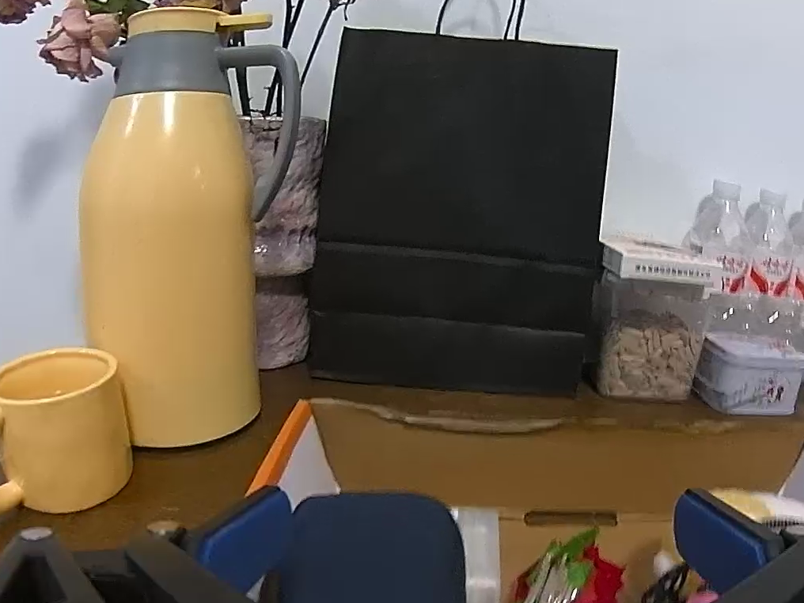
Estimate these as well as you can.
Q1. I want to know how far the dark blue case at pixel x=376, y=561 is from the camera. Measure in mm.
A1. 207

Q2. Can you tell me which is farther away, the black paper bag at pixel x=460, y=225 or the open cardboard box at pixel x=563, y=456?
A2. black paper bag

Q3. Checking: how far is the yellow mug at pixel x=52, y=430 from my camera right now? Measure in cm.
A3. 26.6

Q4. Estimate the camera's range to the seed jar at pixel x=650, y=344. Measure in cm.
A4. 53.9

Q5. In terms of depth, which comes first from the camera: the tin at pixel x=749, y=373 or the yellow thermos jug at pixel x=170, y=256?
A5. yellow thermos jug

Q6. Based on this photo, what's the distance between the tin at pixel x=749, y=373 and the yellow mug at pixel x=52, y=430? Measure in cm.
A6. 57.4

